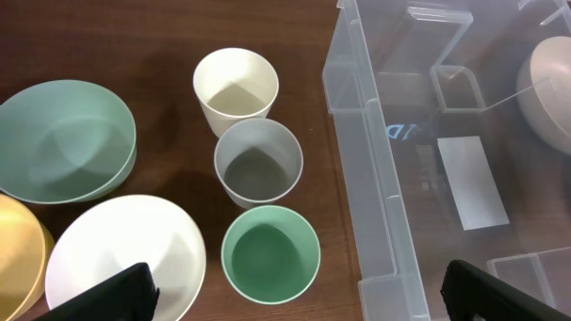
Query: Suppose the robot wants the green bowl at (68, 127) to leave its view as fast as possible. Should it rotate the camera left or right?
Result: Right.
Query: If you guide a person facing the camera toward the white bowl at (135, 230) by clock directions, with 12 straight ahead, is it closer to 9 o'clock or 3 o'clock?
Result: 3 o'clock.
